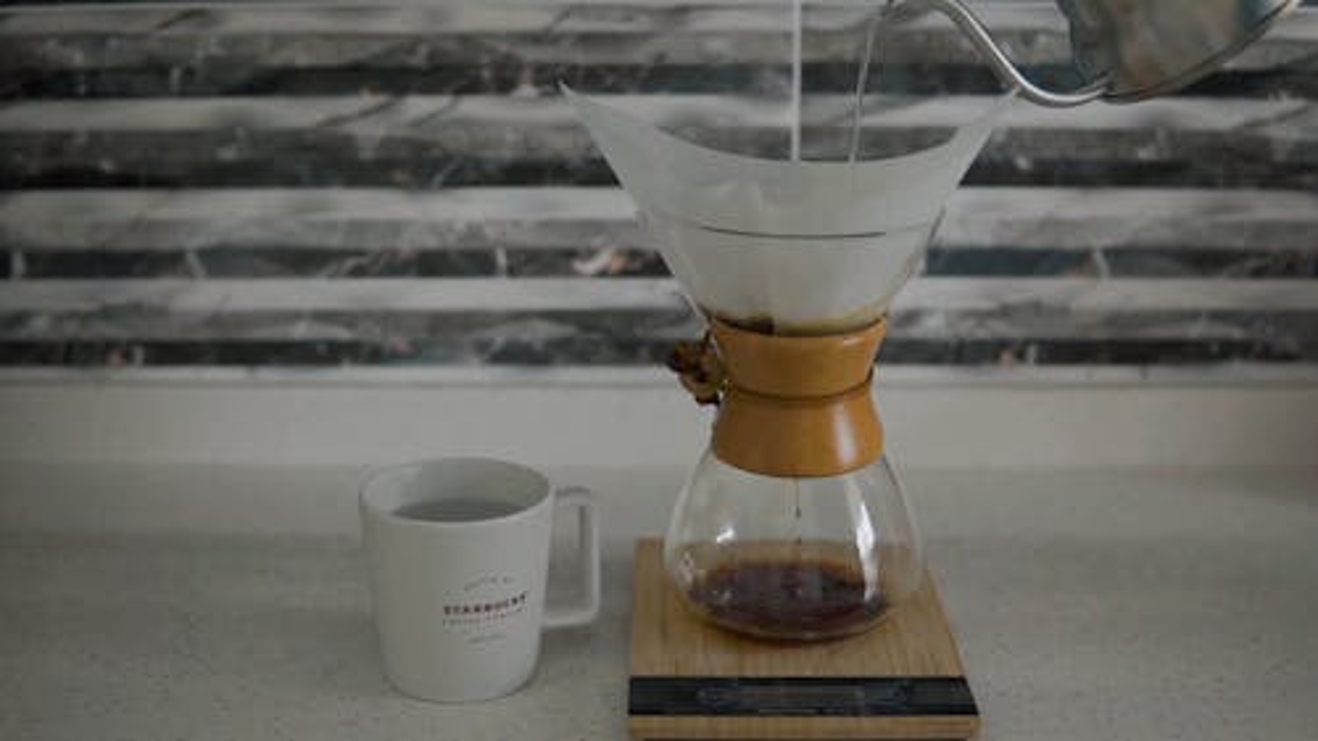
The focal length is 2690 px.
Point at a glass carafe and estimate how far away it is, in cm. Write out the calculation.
Position in the image: (786, 370)
Edges: (776, 164), (802, 639)
Apparent size = sqrt((802 - 776)^2 + (639 - 164)^2) = 476 px
Real size ≈ 22.6 cm
Depth = focal length * real size / apparent size = 2690 * 22.6 / 476 = 127.7 cm
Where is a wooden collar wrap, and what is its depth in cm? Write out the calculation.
Position in the image: (797, 402)
Edges: (720, 402), (873, 404)
Apparent size = sqrt((873 - 720)^2 + (404 - 402)^2) = 153 px
Real size ≈ 7.3 cm
Depth = focal length * real size / apparent size = 2690 * 7.3 / 153 = 128.3 cm
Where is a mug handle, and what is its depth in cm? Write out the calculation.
Position in the image: (583, 560)
Edges: (575, 623), (583, 489)
Apparent size = sqrt((583 - 575)^2 + (623 - 489)^2) = 134 px
Real size ≈ 6.6 cm
Depth = focal length * real size / apparent size = 2690 * 6.6 / 134 = 132.5 cm
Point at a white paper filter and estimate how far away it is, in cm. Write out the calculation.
Position in the image: (786, 220)
Edges: (633, 199), (929, 236)
Apparent size = sqrt((929 - 633)^2 + (236 - 199)^2) = 298 px
Real size ≈ 13.7 cm
Depth = focal length * real size / apparent size = 2690 * 13.7 / 298 = 123.7 cm
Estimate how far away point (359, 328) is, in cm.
155.1
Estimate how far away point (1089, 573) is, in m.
1.419
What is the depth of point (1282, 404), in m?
1.564
